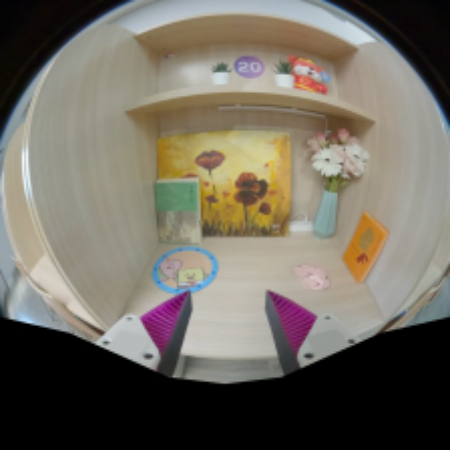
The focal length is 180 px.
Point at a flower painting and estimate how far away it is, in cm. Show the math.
Location: (226, 181)
Edges: (223, 131), (223, 236)
Span in the image = 236 − 131 = 105 px
Physical span ≈ 39.2 cm
Distance from the camera = focal length × physical span ÷ span in the image = 180 × 39.2 ÷ 105 = 67.2 cm
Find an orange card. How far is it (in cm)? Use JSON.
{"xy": [364, 246], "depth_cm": 40.6}
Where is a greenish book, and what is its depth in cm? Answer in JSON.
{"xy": [179, 207], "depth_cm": 62.1}
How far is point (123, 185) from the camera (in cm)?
41.9
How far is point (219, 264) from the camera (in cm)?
56.2
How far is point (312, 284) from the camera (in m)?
0.436
